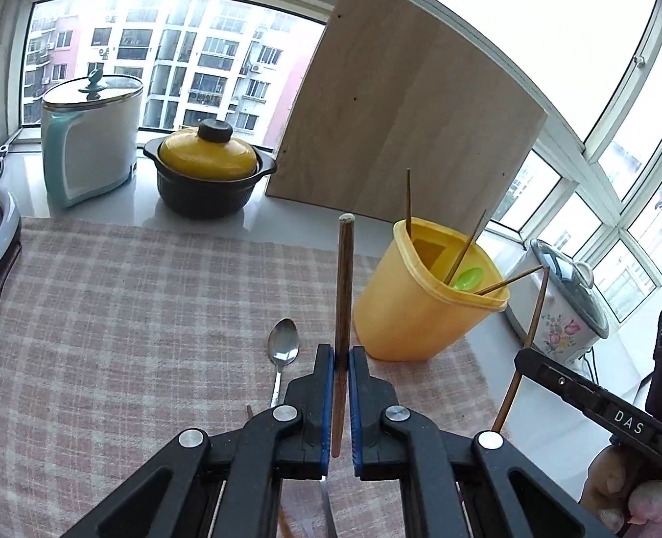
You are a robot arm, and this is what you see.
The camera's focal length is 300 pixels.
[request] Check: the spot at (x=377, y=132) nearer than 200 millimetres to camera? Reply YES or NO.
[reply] NO
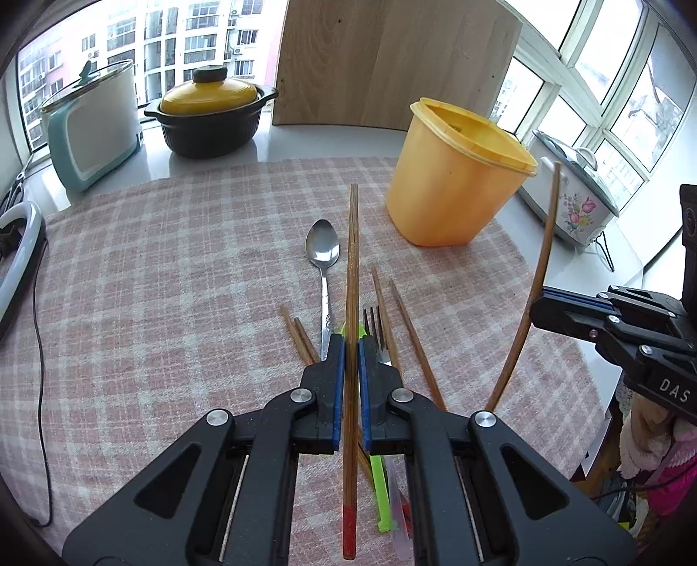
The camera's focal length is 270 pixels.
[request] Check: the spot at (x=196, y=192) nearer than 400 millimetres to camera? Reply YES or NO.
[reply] YES
